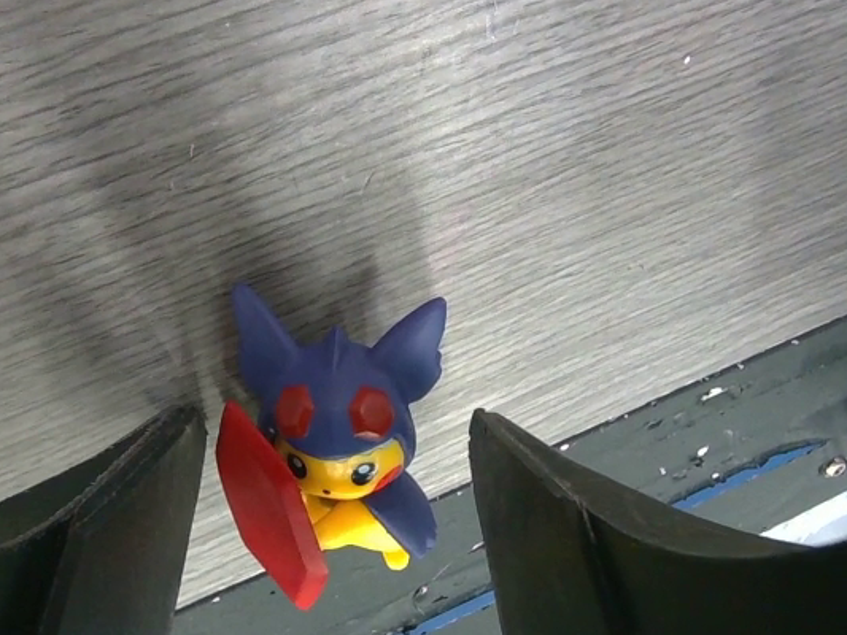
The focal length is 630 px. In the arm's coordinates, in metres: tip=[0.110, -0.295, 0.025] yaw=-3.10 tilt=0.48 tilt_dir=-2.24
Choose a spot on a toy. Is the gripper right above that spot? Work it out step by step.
Toy: pixel (317, 478)
Spot straight below the gripper: (333, 416)
Offset right in the image ≈ -0.010 m
Offset up in the image ≈ 0.000 m
Image right, in the arm's axes = (cos(yaw), sin(yaw)) = (cos(-3.10), sin(-3.10)) = (-0.999, -0.042)
Image up, in the arm's axes = (-sin(yaw), cos(yaw)) = (0.042, -0.999)
Move = offset right * image right + offset up * image up = -0.010 * (-0.999, -0.042) + 0.000 * (0.042, -0.999) = (0.010, 0.000) m
Goal = tip + move = (0.110, -0.295) + (0.010, 0.000) = (0.120, -0.295) m
Length of the move = sqrt(0.010^2 + 0.000^2) = 0.010 m
Lined up (within 0.02 m)? 0.010 < 0.02, so yes
